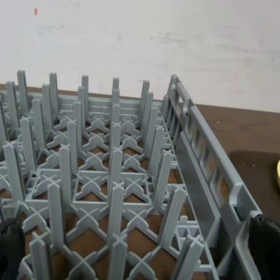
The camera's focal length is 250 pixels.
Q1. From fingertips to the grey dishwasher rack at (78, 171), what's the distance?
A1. 25.9 centimetres.

